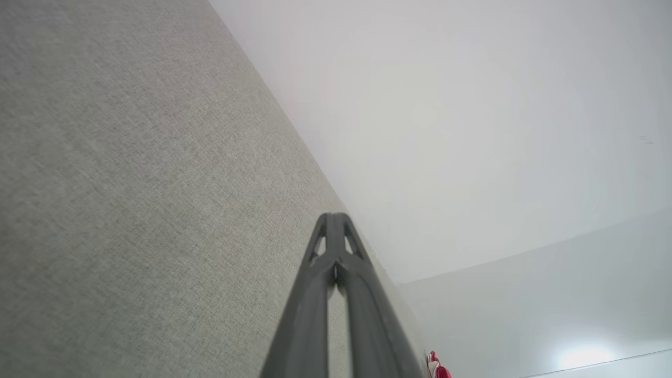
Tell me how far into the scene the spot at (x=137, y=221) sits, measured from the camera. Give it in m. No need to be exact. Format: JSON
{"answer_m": 0.15}
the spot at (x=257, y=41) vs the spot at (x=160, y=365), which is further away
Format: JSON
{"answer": "spot at (x=257, y=41)"}
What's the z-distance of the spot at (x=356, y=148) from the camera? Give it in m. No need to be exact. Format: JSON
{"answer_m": 0.61}
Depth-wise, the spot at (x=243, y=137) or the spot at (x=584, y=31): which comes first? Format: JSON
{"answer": "spot at (x=243, y=137)"}
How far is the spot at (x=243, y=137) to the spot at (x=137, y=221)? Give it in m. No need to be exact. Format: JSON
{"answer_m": 0.14}
